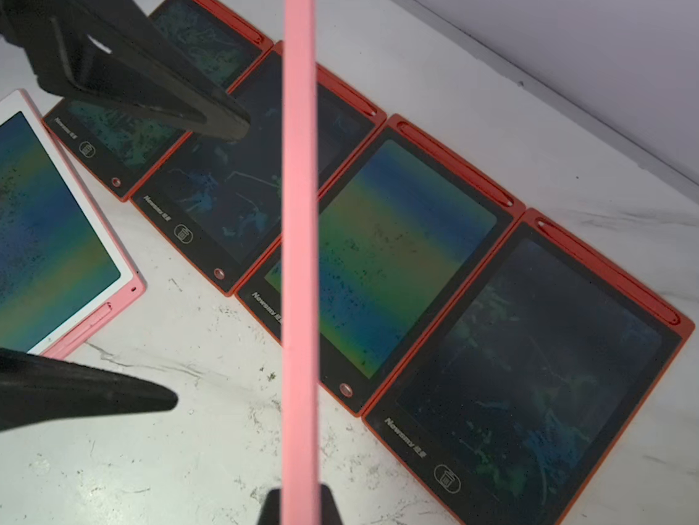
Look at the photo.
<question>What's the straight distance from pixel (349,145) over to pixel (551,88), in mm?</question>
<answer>Looks like 202 mm.</answer>
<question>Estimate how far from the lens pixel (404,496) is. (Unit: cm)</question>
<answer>It's roughly 31.8 cm from the lens.</answer>
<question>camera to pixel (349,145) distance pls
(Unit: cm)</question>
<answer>About 40.3 cm from the camera.</answer>
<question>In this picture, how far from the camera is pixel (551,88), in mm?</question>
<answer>About 435 mm from the camera.</answer>
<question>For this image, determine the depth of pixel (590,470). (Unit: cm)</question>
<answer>Roughly 32.5 cm from the viewpoint.</answer>
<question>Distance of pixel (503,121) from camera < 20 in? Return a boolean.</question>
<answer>true</answer>
